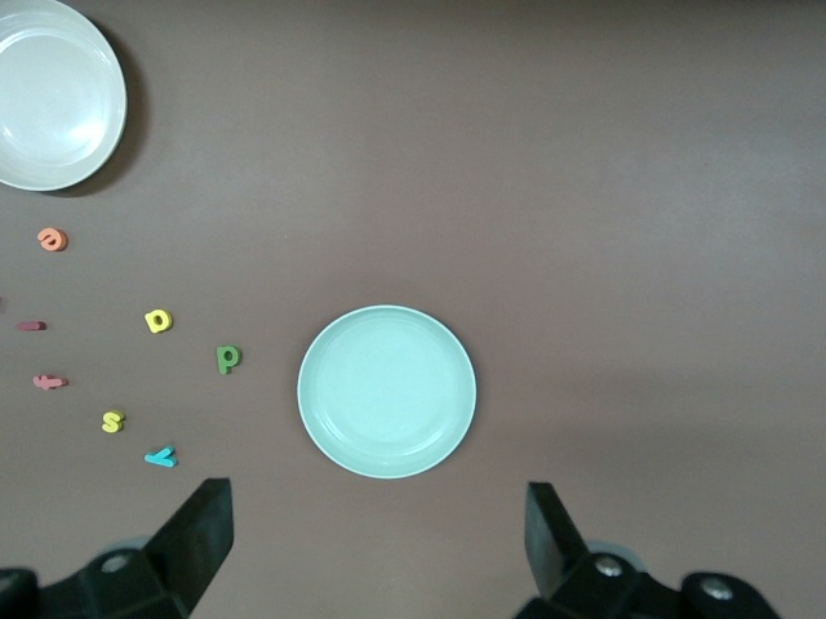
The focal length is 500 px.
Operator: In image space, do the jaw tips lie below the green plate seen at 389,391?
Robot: yes
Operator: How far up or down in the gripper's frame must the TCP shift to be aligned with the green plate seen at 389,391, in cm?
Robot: down: 7.9 centimetres
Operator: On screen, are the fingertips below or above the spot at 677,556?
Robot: above
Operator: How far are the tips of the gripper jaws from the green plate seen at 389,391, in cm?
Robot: 41.2 centimetres
